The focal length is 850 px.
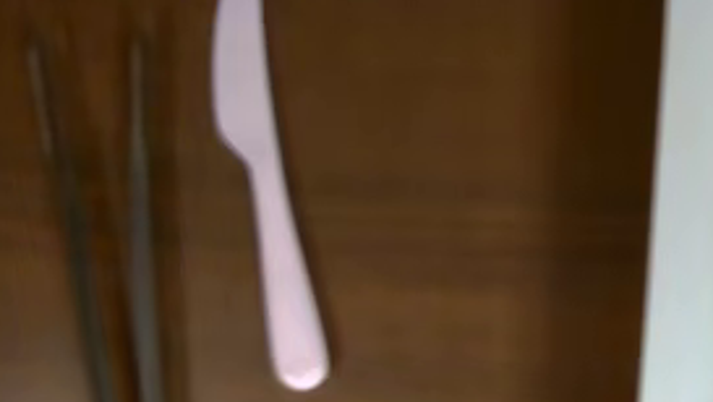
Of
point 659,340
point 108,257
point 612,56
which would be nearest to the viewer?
point 659,340

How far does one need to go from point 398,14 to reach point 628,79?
0.094m

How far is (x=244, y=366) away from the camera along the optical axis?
0.364 metres

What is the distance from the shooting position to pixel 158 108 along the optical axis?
14.21 inches

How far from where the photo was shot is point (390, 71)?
0.341 meters

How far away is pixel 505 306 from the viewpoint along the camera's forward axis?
0.340 meters

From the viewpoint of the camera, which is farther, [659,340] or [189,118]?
[189,118]

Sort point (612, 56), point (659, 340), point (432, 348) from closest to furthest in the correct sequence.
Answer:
point (659, 340), point (612, 56), point (432, 348)

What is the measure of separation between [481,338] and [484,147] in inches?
3.06

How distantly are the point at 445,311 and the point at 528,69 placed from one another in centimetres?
10.3

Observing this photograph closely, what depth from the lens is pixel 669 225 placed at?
28.2 centimetres

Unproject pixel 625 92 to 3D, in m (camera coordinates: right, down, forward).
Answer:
(0.106, -0.043, 0.323)

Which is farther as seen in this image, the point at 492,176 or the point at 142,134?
the point at 142,134

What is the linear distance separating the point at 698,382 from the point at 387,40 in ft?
0.611

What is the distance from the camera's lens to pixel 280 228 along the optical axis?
1.157ft

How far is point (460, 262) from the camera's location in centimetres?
34.2

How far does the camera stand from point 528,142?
1.091ft

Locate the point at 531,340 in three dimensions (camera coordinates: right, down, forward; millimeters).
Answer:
(72, 57, 339)

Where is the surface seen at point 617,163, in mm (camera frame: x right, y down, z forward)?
(103, -15, 326)

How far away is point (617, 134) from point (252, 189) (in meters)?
0.148

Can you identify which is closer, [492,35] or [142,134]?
[492,35]

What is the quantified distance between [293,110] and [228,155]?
0.105 ft

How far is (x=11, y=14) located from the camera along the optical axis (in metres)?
0.369
